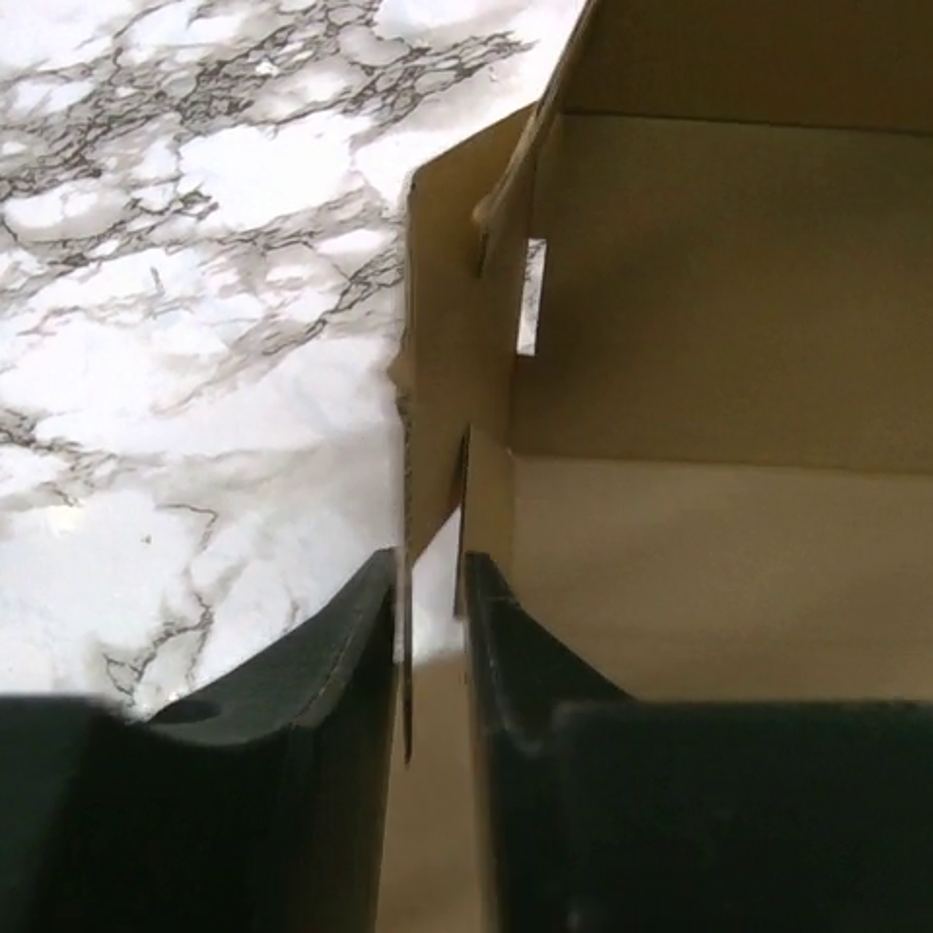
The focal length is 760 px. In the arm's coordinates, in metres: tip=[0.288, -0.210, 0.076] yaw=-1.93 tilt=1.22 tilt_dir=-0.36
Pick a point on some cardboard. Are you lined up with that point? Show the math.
Cardboard: at (776, 465)
Spot straight below the gripper: (441, 619)
Offset right in the image ≈ 0.093 m
Offset up in the image ≈ 0.040 m
Image right, in the arm's axes = (cos(yaw), sin(yaw)) = (cos(-1.93), sin(-1.93)) = (-0.352, -0.936)
Image up, in the arm's axes = (-sin(yaw), cos(yaw)) = (0.936, -0.352)
Move = offset right × image right + offset up × image up = 0.093 × (-0.352, -0.936) + 0.040 × (0.936, -0.352) = (0.005, -0.101) m
New position = tip + move = (0.288, -0.210) + (0.005, -0.101) = (0.293, -0.311) m
Length of the move = √(0.005² + (-0.101)²) = 0.101 m
Lined up (within 0.02 m)? 0.101 ≥ 0.02, so no
